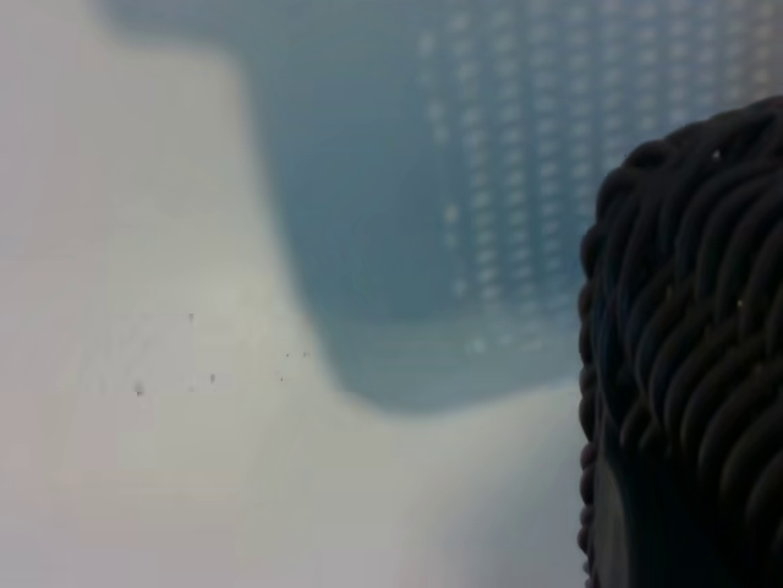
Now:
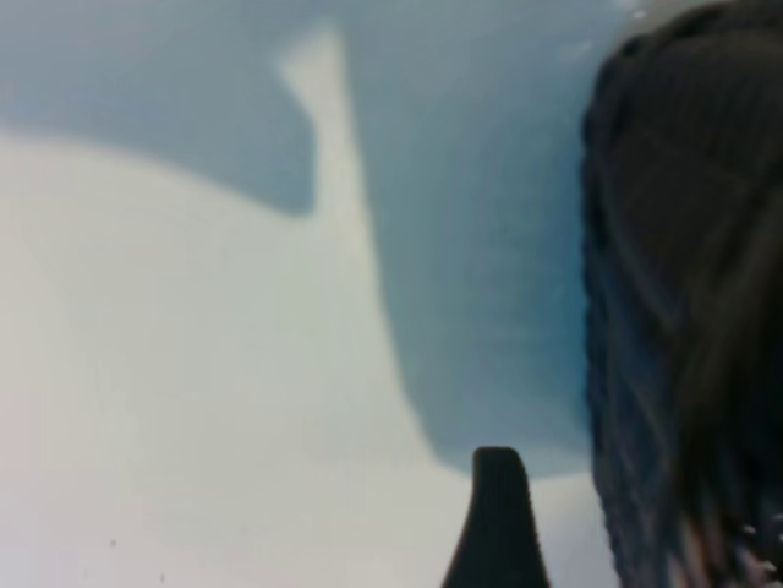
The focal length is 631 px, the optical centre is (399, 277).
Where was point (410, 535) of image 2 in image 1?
[405, 442]
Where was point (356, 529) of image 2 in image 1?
[366, 419]
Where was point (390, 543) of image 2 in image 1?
[387, 444]
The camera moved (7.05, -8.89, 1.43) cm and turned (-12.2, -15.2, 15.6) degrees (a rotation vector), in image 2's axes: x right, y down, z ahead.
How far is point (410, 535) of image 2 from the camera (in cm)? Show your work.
Same point in image 1: (405, 442)
Lens distortion: small
Corrected for the turn = (405, 442) rotated by (12.2, 15.2, -15.6) degrees = (600, 278)
Shift in y = 278 − 535 = -257 px
Pixels from centre = 278 − 277 = 1 px
Depth = (focal length × move down − pixels from centre × move ahead) / shift = (631 × (-8.89) − 1 × 1.43) / (-257) = (-5609.59 − 1.43) / (-257) = -5611.02 / (-257) = 21.8 cm
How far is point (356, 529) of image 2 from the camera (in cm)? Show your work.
Same point in image 1: (366, 419)
Lens distortion: small
Corrected for the turn = (366, 419) rotated by (12.2, 15.2, -15.6) degrees = (554, 266)
Shift in y = 266 − 529 = -263 px
Pixels from centre = 266 − 277 = -11 px
Depth = (focal length × move down − pixels from centre × move ahead) / shift = (631 × (-8.89) − (-11) × 1.43) / (-263) = (-5609.59 − (-15.73)) / (-263) = -5593.86 / (-263) = 21.3 cm
